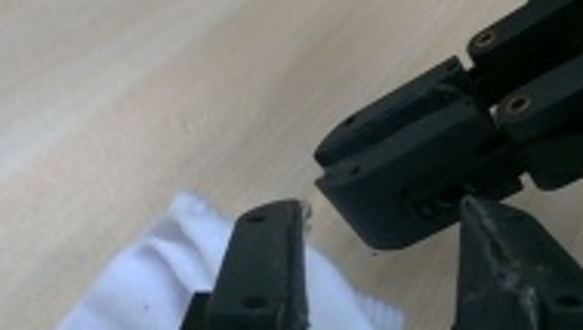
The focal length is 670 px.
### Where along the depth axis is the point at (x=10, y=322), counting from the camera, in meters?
0.15 m

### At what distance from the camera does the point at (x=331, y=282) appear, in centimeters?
18 cm

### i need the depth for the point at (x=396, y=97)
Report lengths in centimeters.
15 cm

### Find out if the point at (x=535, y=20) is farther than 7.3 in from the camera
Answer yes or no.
no

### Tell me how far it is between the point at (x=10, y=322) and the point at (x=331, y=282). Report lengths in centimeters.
8 cm

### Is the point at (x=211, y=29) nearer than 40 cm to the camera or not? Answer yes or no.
yes

